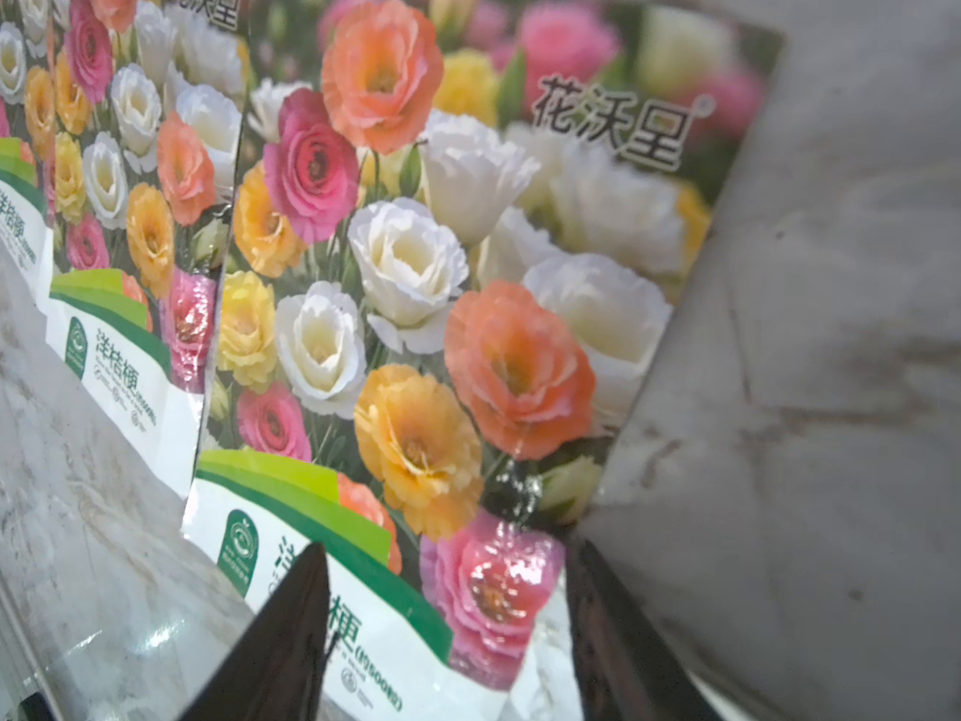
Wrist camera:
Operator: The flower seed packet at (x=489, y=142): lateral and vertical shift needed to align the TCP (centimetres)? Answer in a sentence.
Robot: Before approaching the flower seed packet at (x=489, y=142), the arm must first move 0.7 cm right and 6.8 cm up.
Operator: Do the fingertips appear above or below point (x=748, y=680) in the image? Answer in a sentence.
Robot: The fingertips appear above point (x=748, y=680) in the image.
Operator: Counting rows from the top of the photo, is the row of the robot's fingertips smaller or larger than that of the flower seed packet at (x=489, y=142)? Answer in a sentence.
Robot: The row number is larger for the robot's fingertips.
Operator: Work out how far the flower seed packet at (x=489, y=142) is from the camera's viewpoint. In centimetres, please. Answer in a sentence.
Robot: The z-distance from the camera to the flower seed packet at (x=489, y=142) is 9.6 cm.
